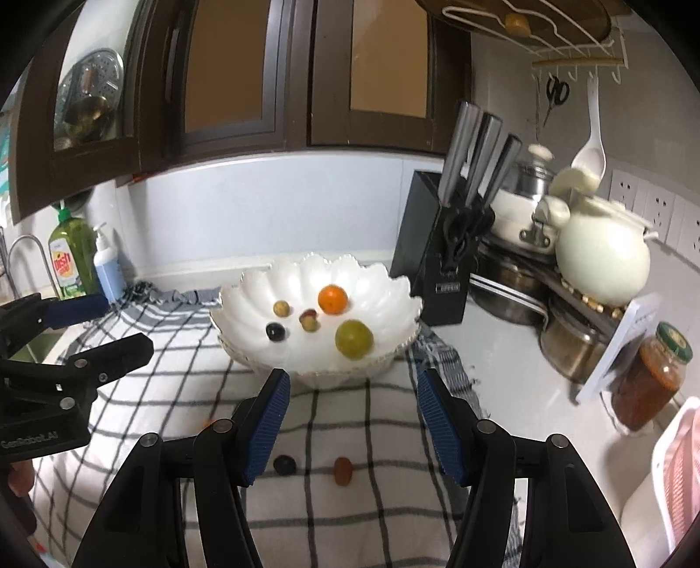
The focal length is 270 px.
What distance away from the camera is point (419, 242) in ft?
1.235

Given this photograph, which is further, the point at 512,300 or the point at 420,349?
the point at 512,300

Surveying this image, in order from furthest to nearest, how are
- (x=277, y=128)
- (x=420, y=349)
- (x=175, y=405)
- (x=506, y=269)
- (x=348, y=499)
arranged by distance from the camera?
(x=277, y=128)
(x=506, y=269)
(x=420, y=349)
(x=175, y=405)
(x=348, y=499)

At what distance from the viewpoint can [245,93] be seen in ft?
1.453

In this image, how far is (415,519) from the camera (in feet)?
0.571

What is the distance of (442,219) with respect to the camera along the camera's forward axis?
32.1 cm

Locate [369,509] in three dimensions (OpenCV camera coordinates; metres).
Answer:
(0.014, 0.183, 0.185)

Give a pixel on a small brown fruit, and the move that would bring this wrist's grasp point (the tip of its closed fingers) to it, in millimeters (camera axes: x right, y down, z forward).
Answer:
[342, 470], offset (-11, 118, 82)

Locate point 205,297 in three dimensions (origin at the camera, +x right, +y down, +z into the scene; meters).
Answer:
(-0.285, -0.006, 0.464)

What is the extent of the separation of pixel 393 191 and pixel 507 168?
25.5 cm

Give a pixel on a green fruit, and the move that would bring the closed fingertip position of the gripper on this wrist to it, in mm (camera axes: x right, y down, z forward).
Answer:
[353,339], offset (-1, 10, 196)

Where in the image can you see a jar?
(652, 380)

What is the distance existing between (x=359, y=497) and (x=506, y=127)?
26.82 inches

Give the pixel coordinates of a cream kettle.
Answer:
(602, 262)

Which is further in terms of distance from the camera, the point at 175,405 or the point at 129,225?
the point at 129,225

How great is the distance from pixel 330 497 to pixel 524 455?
0.649 ft

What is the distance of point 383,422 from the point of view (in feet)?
0.887

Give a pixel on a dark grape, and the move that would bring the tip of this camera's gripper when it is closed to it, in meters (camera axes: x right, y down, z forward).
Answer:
(285, 464), offset (-0.065, 0.115, 0.082)

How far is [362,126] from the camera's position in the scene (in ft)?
1.526

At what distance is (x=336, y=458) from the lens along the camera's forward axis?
9.09 inches

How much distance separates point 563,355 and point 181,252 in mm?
710

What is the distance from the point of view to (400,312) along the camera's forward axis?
1.246ft

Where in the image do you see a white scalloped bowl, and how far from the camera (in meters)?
(245, 302), 0.398 meters
